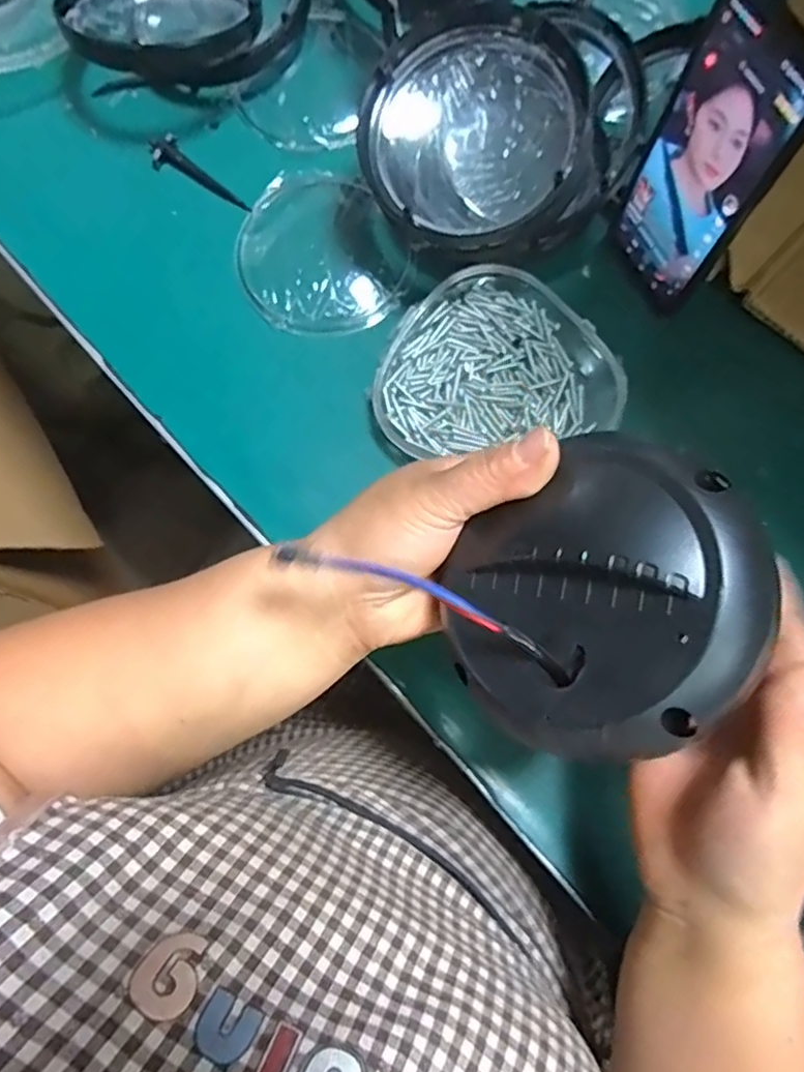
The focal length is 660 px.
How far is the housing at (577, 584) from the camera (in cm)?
25.1
